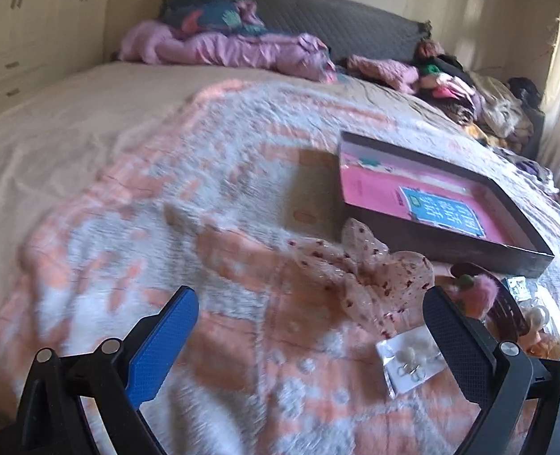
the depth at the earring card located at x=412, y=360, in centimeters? 14.9 cm
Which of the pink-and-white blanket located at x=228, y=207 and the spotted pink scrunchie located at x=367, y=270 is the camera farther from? the pink-and-white blanket
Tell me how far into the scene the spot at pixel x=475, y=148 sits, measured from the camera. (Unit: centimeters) 70.2 cm
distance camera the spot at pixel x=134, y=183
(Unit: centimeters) 28.1 cm
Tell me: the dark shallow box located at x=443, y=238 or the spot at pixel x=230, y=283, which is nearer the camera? the spot at pixel x=230, y=283
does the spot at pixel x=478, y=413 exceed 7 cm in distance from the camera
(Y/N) Y
